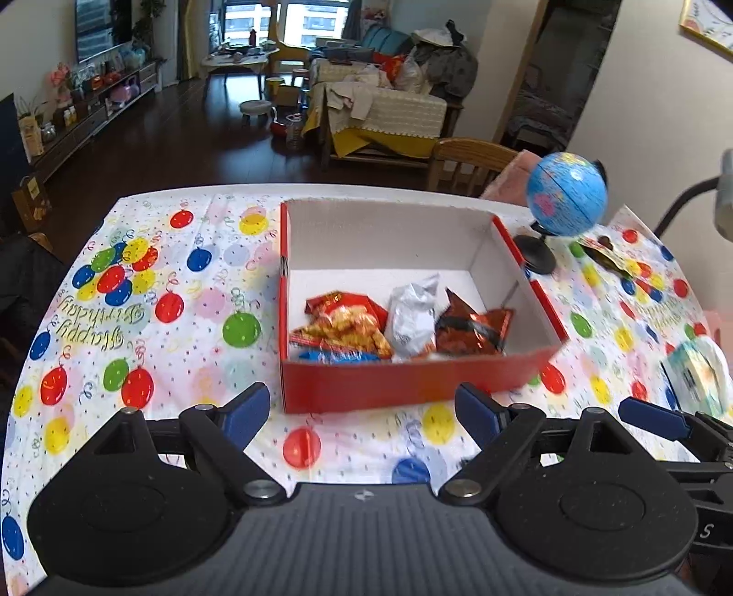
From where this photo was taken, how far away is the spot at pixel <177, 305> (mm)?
372 millimetres
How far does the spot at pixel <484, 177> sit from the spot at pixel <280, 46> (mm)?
3830 millimetres
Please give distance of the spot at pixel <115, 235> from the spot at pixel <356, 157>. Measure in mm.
1753 millimetres
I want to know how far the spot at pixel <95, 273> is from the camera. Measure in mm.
379 millimetres
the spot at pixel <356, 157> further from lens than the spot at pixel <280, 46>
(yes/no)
No
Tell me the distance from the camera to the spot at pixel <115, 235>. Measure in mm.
429 millimetres
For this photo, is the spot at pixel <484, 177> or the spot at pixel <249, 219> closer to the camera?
The spot at pixel <249, 219>
